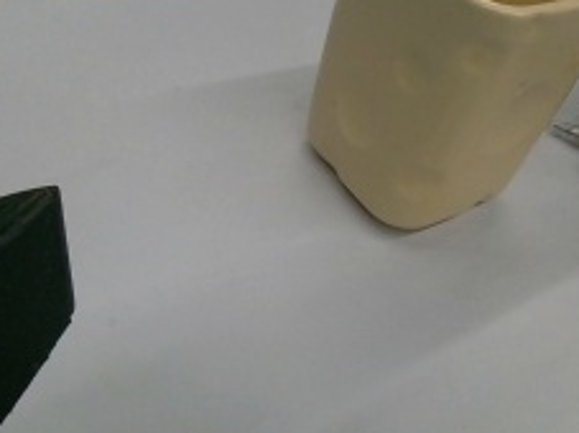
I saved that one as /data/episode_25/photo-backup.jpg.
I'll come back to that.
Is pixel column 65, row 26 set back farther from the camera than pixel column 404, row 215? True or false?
True

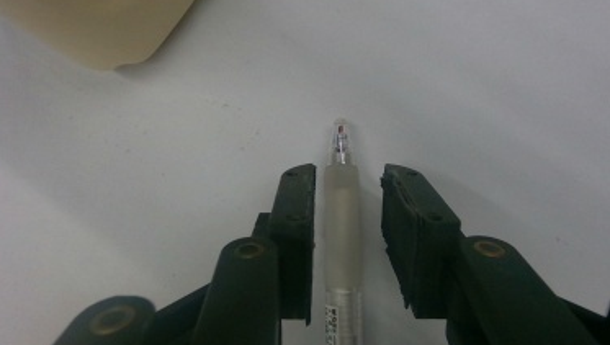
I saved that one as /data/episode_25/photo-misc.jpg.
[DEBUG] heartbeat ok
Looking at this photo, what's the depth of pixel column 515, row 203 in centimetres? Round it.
Pixel column 515, row 203 sits about 12 cm away.

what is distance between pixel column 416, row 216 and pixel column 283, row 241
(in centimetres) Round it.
roughly 3 cm

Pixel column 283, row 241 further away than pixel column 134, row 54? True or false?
False

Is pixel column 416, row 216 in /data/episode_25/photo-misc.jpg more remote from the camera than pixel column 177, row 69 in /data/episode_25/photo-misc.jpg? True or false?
False

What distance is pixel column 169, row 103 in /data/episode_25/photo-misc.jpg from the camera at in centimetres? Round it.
Its depth is about 13 cm.

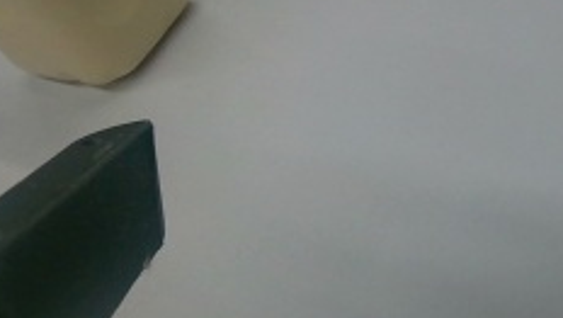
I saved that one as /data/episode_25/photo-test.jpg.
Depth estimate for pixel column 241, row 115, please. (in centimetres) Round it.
Around 25 cm.

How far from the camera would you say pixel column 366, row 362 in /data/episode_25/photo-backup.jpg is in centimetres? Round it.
I'd estimate 20 cm.

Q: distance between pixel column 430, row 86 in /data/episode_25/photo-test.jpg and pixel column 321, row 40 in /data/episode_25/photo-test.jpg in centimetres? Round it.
I'd say 7 cm.

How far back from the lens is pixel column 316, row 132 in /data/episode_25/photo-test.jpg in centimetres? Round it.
Somewhere near 23 cm.

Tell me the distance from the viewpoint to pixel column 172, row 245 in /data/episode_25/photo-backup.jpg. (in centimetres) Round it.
The depth is 22 cm.

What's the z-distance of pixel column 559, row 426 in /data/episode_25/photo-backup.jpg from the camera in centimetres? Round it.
I'd estimate 20 cm.

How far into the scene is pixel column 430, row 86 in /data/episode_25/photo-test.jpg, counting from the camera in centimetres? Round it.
22 cm.

